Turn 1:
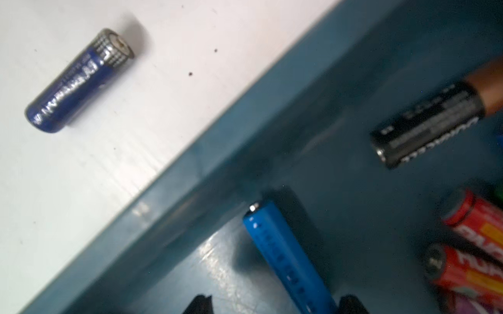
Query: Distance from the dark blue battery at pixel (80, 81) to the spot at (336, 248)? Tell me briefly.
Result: ~11.6cm
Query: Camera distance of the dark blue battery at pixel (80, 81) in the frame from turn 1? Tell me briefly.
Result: Somewhere near 10.4cm.
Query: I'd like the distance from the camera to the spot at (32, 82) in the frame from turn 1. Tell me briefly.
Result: Maybe 11.5cm.
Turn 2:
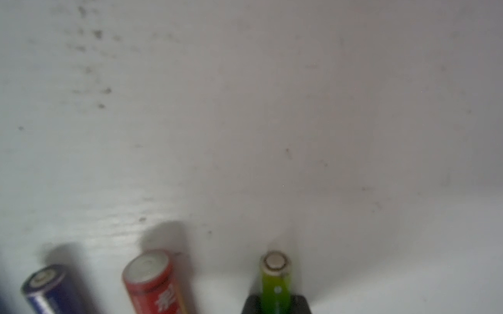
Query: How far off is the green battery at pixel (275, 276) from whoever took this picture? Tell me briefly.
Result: About 7.9cm from the camera.
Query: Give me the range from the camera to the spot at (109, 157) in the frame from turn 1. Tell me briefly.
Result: About 11.4cm from the camera.
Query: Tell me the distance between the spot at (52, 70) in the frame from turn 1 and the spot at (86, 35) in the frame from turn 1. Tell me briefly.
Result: Approximately 2.1cm.
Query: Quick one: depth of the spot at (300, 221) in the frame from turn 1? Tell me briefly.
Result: Looks like 10.3cm.
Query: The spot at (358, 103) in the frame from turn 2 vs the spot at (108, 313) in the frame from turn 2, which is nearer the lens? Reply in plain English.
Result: Going with the spot at (358, 103) in the frame from turn 2.
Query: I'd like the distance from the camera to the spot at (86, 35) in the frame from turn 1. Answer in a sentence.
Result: The depth is 10.7cm.
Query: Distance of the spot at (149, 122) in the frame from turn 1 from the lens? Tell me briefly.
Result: Depth: 10.8cm.
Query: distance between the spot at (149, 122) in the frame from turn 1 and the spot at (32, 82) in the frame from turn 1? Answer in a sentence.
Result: The distance is about 5.3cm.
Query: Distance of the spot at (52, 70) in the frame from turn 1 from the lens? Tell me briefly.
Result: About 11.2cm from the camera.
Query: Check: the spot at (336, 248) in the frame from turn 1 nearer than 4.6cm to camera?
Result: No
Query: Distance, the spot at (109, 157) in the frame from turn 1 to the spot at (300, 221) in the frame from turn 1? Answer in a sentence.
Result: I get 8.4cm.
